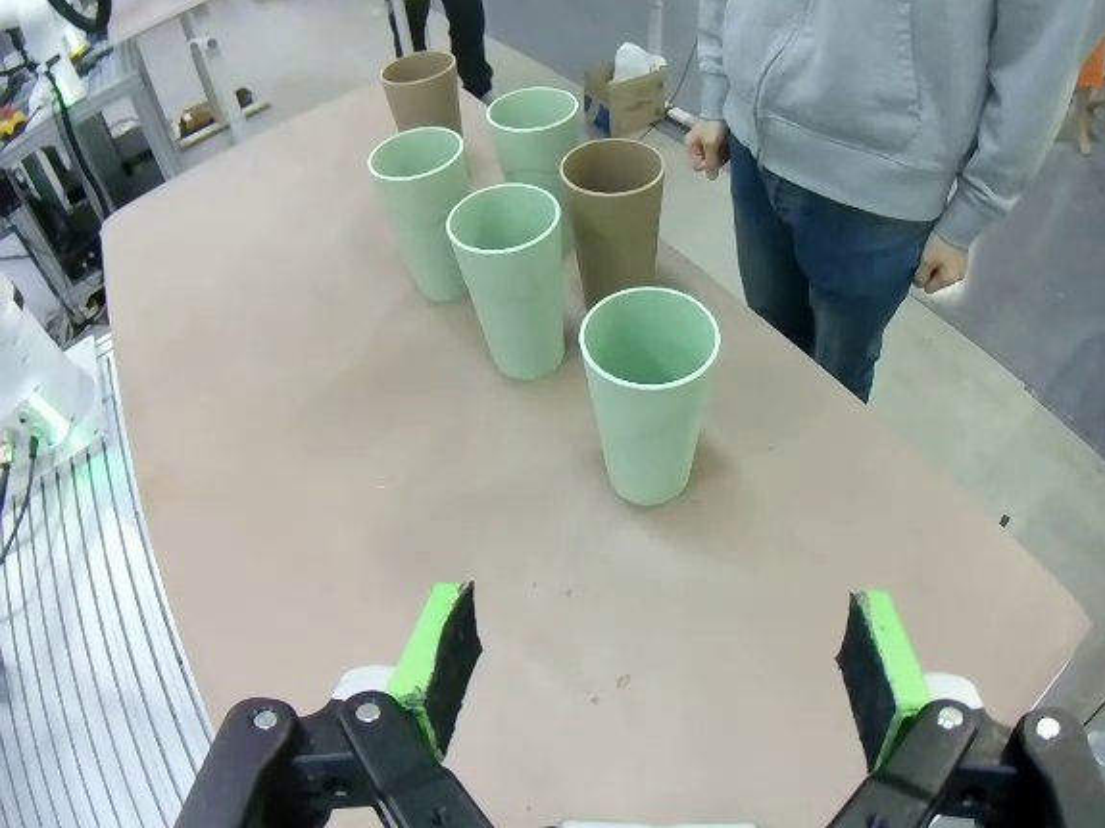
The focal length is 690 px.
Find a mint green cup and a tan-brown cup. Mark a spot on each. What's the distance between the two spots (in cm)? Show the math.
Mint green cup: at (650, 342), depth ~ 48.6 cm
Tan-brown cup: at (608, 204), depth ~ 53.4 cm
Offset across the image ~ 11.8 cm
Depth offset = 53.4 - 48.6 = 4.8 cm
Straight-line distance = sqrt(offset across the image**2 + depth offset**2) = sqrt(11.8**2 + 4.8**2) = 12.7 cm
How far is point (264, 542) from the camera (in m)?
0.526
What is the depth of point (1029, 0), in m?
0.492
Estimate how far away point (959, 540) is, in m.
0.503
